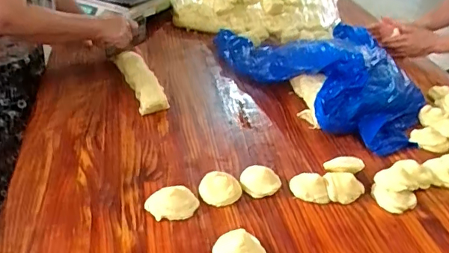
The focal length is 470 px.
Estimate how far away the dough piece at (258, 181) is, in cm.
94.7
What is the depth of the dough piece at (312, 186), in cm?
93.3
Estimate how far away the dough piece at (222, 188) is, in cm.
91.7
